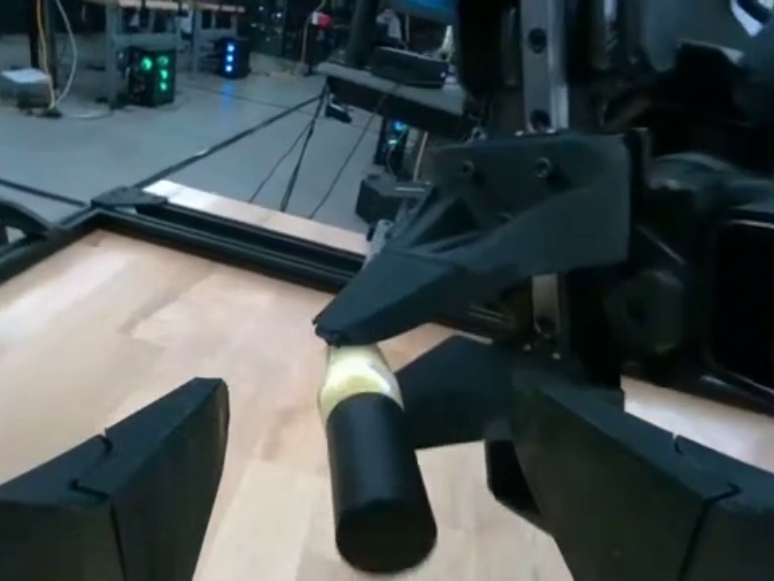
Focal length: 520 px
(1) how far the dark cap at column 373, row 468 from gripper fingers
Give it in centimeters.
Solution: 3.2
